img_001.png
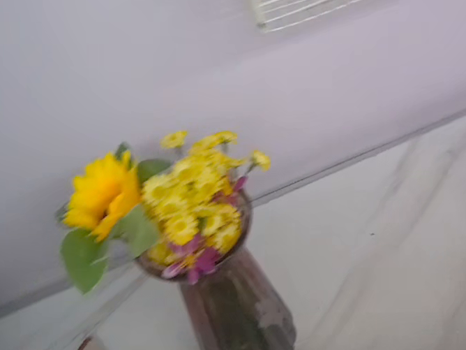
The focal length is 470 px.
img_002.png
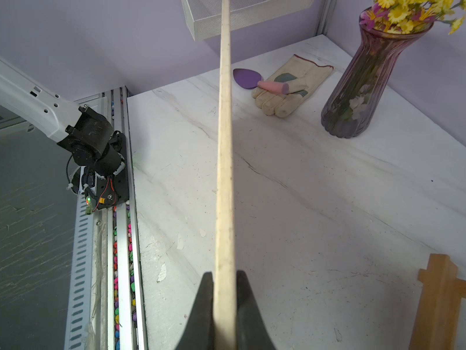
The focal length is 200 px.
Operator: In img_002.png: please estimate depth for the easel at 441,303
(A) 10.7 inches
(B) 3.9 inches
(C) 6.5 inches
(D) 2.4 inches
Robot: A
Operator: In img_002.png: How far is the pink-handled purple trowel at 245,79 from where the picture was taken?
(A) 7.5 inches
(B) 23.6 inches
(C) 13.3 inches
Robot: B
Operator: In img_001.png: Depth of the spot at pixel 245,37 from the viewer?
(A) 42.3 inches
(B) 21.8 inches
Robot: B
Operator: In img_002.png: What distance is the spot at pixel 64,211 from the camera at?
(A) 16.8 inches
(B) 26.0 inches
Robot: A
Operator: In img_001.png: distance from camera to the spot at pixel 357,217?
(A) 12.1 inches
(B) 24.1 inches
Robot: B
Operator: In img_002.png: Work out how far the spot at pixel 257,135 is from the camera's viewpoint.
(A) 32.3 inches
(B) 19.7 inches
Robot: B
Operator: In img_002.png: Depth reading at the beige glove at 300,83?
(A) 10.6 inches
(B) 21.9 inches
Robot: B
